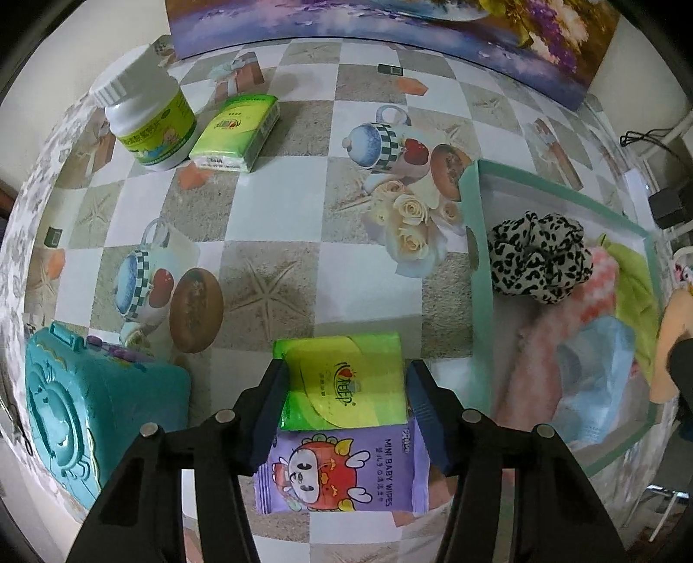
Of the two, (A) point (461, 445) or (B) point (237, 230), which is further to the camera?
(B) point (237, 230)

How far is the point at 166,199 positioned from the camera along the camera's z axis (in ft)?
0.517

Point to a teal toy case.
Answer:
(82,412)

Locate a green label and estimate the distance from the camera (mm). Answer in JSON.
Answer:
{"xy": [160, 131], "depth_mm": 123}

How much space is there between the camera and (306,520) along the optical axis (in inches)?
4.91

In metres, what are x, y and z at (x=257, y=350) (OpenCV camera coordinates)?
(-0.050, 0.030, 0.144)

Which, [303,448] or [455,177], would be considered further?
[455,177]

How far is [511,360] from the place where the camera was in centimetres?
14.4

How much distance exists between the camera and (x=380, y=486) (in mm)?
113

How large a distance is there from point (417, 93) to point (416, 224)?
0.142 meters

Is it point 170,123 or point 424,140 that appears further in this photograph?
point 424,140

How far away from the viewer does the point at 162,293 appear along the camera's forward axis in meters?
0.146

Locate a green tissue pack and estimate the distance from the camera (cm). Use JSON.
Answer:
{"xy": [344, 383], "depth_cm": 12.0}

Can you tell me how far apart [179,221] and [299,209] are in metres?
0.088

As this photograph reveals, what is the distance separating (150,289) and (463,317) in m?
0.206

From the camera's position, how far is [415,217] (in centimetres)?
16.1

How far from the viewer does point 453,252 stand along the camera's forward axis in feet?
0.522

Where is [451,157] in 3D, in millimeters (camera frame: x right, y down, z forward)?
(81, -107, 171)

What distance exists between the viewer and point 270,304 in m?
0.149

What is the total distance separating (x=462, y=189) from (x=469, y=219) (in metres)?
0.025
